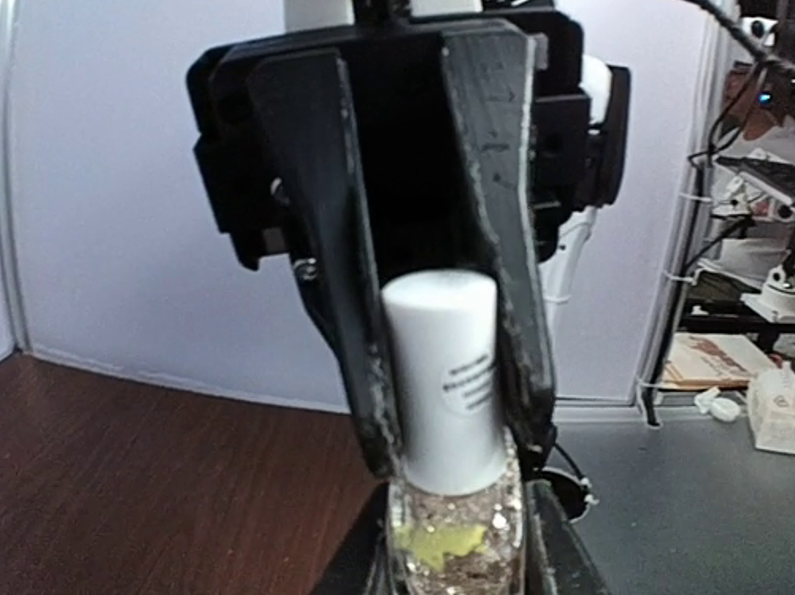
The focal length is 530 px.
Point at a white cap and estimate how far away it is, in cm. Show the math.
Position in the image: (443, 310)
Edges: (397, 385), (495, 380)
Size in the image = √((495 − 397)² + (385 − 380)²) = 98 px
Real size ≈ 1.3 cm
Distance = focal length × real size ÷ size in the image = 530 × 1.3 ÷ 98 = 7.0 cm
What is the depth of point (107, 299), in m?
0.68
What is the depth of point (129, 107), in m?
0.62
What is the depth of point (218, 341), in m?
0.70
